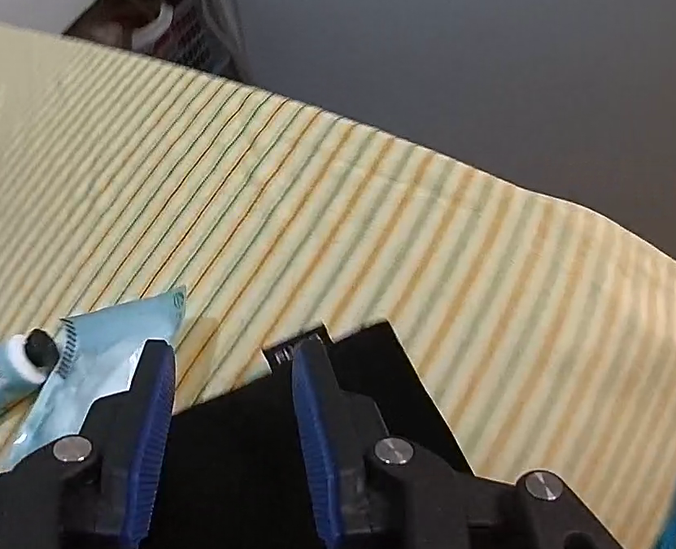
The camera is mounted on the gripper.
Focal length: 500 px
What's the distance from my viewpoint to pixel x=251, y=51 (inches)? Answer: 30.2 inches.
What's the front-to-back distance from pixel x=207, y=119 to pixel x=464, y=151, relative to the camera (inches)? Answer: Estimated 20.0 inches.
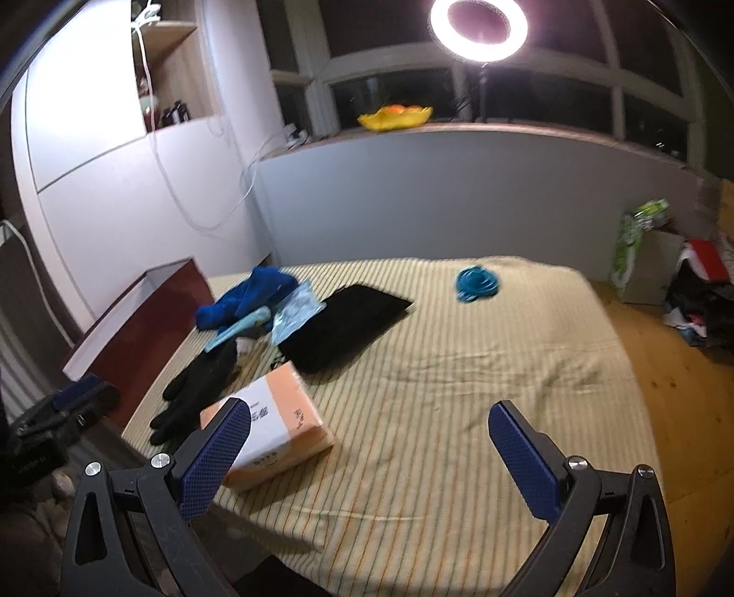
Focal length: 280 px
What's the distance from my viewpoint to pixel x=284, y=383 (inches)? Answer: 9.2 inches.
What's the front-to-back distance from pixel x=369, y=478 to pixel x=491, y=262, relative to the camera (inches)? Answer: Estimated 7.9 inches.
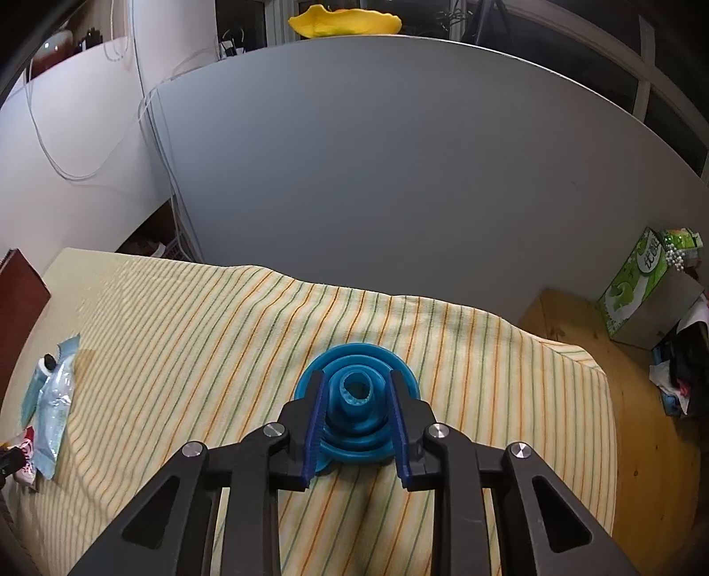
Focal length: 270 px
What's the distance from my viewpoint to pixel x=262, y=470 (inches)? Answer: 2.3 inches.
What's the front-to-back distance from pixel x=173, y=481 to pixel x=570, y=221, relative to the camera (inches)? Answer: Estimated 12.8 inches.
